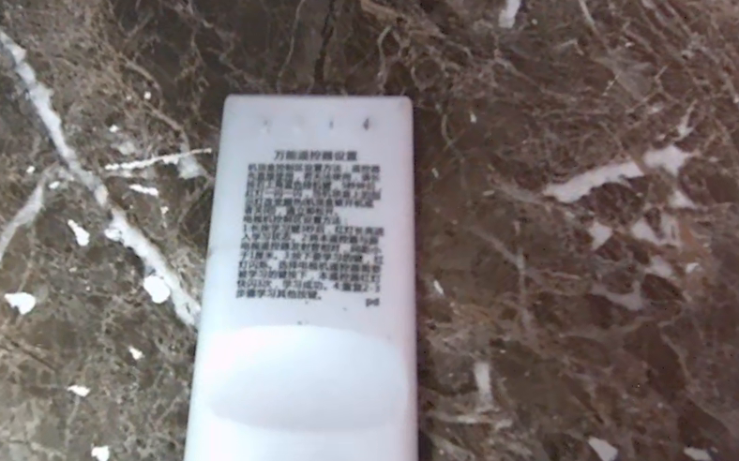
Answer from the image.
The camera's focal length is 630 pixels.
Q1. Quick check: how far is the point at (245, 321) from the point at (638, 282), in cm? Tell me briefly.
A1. Around 9.8 cm.

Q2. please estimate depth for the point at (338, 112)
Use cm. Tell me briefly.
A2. It's about 16.4 cm away.

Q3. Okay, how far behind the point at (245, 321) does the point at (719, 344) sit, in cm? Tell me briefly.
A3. That's about 3.0 cm.

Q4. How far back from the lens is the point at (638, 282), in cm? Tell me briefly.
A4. 17.0 cm.

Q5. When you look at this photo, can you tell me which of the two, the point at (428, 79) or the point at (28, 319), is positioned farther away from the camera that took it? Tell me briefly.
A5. The point at (428, 79) is farther.

